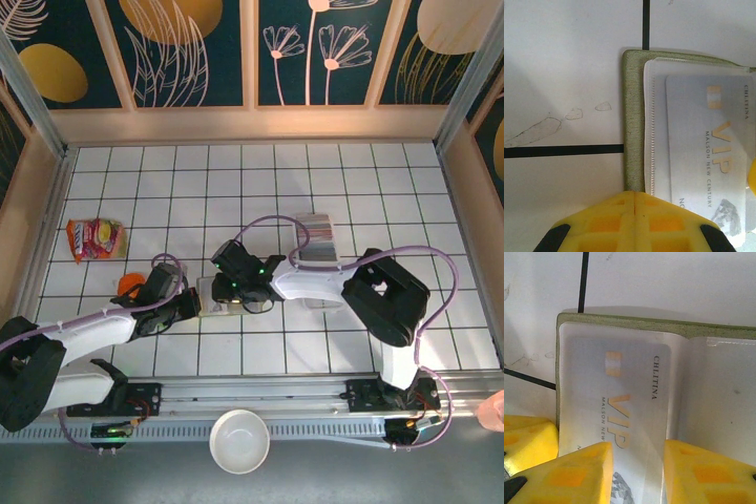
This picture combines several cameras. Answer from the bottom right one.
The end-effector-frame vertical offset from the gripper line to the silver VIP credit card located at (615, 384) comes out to 2.1 centimeters up.
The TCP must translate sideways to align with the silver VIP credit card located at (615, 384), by 1.0 centimeters to the left.
